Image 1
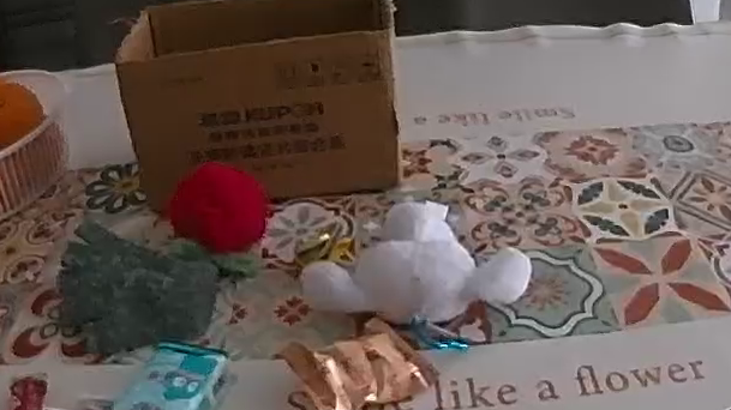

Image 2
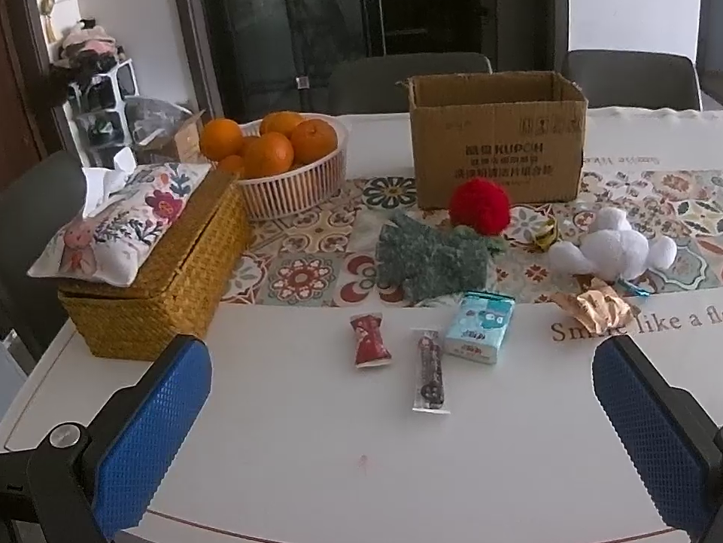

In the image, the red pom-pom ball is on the right.
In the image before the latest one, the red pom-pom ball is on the left.
